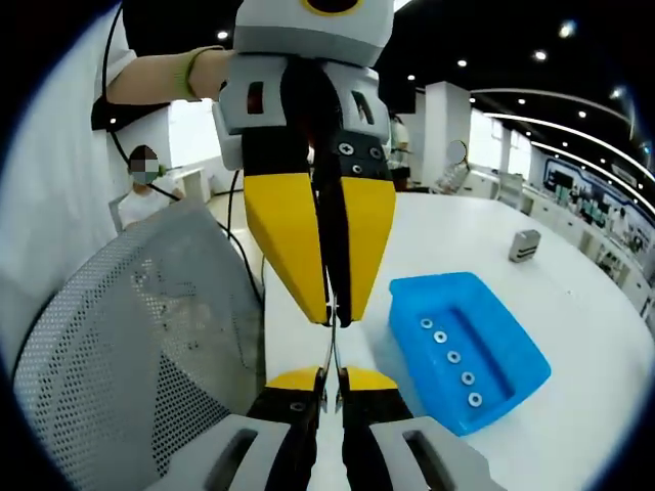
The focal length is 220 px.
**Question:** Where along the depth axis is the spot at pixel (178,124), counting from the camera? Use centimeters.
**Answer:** About 300.3 centimeters.

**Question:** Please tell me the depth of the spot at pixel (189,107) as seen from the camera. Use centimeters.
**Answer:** Close to 289.8 centimeters.

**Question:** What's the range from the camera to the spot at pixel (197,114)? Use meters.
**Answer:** 3.046 meters, roughly.

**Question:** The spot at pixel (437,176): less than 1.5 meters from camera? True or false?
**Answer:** false

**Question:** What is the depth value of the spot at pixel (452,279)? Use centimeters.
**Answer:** 22.8 centimeters from the camera.

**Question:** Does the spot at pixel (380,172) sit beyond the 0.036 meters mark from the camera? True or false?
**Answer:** true

